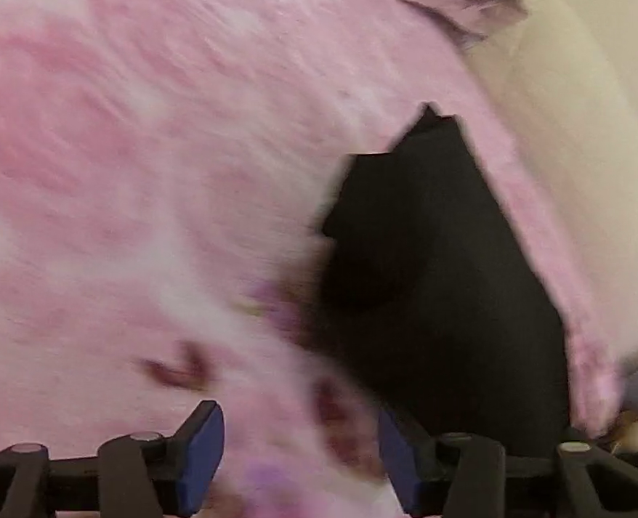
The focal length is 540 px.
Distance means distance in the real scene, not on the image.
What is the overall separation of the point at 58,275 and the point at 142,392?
0.05 m

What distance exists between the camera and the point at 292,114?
0.35 m

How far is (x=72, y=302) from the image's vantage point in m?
0.16

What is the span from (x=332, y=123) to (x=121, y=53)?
0.603ft

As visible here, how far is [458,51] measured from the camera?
0.99 m

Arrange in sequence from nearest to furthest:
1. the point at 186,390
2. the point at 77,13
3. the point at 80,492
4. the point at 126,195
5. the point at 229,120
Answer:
1. the point at 80,492
2. the point at 186,390
3. the point at 126,195
4. the point at 77,13
5. the point at 229,120

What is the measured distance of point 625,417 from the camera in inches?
30.99

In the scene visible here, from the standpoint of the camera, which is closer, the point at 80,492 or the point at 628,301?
the point at 80,492

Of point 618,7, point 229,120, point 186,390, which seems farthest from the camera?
point 618,7

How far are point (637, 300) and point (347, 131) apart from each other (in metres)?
0.69

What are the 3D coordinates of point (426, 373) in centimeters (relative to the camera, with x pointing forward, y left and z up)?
(22.7, -4.7, -4.9)

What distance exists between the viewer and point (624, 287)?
834 mm

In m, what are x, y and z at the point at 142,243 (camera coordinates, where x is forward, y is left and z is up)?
(0.196, 0.066, 0.006)

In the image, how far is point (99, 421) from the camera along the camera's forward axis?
5.74 inches

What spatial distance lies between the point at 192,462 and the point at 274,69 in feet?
1.06

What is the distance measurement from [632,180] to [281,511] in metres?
0.92

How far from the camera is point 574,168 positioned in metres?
0.89

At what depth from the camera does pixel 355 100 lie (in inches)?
18.13

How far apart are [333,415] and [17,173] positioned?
0.526 feet

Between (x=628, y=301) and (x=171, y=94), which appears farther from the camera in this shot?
(x=628, y=301)

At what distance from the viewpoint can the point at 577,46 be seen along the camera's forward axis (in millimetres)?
919

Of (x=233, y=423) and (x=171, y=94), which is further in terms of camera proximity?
(x=171, y=94)

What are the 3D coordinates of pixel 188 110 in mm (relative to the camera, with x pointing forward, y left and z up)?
(264, 66, 76)
